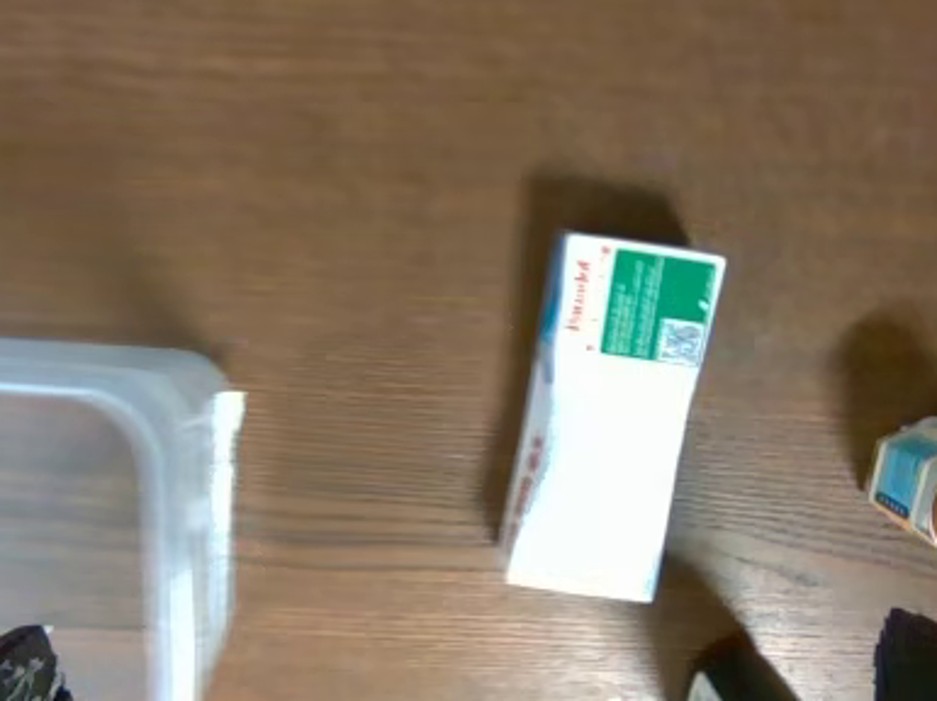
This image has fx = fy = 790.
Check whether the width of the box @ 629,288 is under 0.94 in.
no
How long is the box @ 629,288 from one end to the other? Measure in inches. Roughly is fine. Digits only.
5
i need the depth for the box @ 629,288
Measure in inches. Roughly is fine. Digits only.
10
